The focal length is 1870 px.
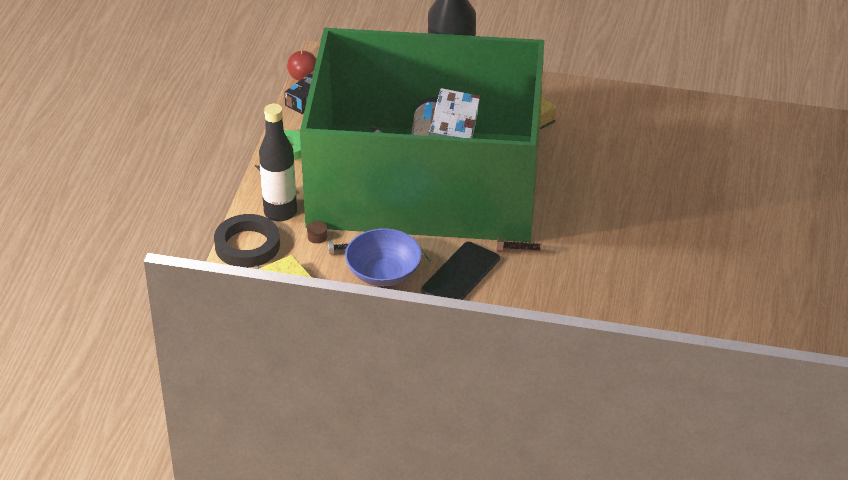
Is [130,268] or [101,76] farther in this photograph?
[101,76]

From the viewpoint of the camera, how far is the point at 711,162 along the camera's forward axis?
345.4 cm

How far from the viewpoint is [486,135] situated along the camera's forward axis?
3.509 meters

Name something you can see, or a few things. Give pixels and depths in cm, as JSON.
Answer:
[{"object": "bolt", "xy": [516, 245], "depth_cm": 326.4}]

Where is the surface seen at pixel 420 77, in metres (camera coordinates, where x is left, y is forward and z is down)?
(0.006, 3.439, -0.298)

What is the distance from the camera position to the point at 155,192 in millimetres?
4363

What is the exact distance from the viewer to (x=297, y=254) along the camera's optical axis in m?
3.272

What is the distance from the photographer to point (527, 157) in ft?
10.384

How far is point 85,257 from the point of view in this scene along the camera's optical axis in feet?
13.778

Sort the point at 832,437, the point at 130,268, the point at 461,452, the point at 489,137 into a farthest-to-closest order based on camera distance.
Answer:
the point at 130,268 > the point at 489,137 > the point at 461,452 > the point at 832,437

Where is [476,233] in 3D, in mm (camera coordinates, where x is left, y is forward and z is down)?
(-92, 3293, -11)

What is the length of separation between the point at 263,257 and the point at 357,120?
407 mm

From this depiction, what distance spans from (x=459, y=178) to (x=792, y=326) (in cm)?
61.4

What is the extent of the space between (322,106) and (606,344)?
31.72 inches

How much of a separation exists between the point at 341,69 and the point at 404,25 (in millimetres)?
1428

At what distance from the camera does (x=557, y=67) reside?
4.715 metres

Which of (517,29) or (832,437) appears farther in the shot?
(517,29)

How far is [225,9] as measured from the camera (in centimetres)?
490.2
